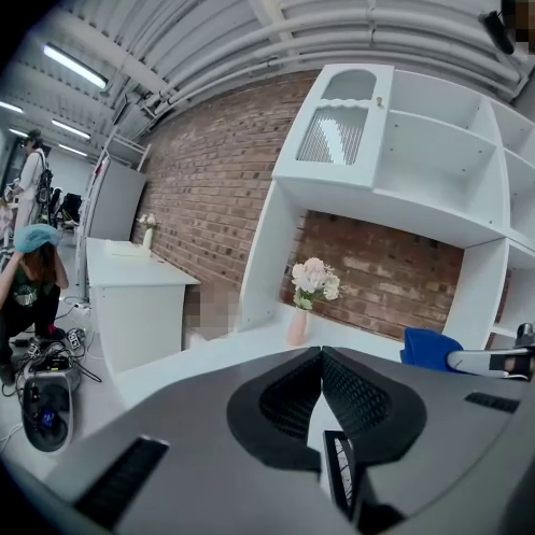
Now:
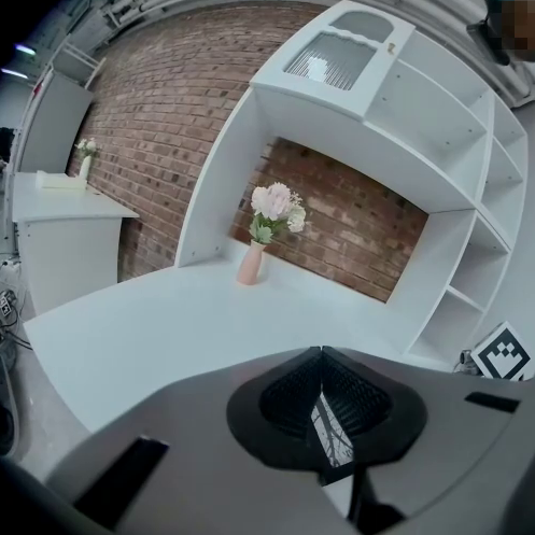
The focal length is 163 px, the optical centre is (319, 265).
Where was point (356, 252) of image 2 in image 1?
[397, 302]
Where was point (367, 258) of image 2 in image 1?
[409, 306]
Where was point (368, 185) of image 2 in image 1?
[397, 235]
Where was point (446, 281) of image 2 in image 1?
[490, 320]
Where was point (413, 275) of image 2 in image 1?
[458, 317]
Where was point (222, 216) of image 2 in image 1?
[271, 284]
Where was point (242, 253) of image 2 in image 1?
[290, 315]
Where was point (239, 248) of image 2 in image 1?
[287, 310]
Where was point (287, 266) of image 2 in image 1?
[332, 323]
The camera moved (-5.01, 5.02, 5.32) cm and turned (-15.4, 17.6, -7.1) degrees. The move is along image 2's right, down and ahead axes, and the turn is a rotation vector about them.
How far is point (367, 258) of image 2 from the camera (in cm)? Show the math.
Match in image 1: (409, 306)
Lens distortion: too large to triangulate
Depth ≈ 69.1 cm
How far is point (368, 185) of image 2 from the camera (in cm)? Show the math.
Match in image 1: (397, 235)
Lens distortion: too large to triangulate
Depth ≈ 62.5 cm
